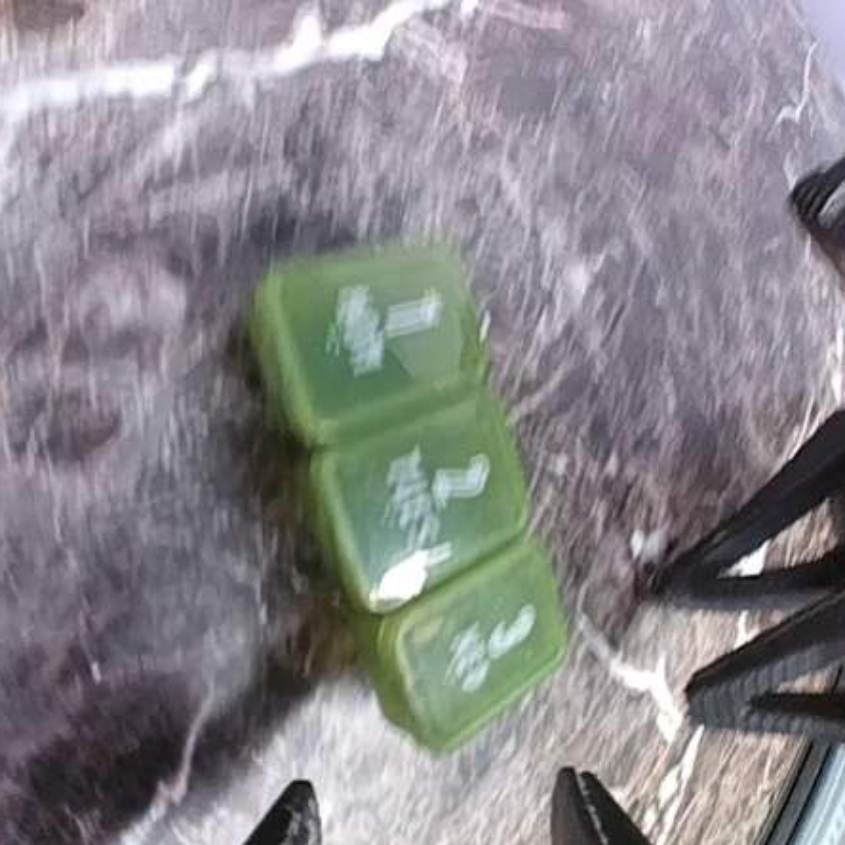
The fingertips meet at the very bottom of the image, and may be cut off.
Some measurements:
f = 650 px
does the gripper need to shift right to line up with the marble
No
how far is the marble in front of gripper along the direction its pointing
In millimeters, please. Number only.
13
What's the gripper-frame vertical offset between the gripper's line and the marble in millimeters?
16 up
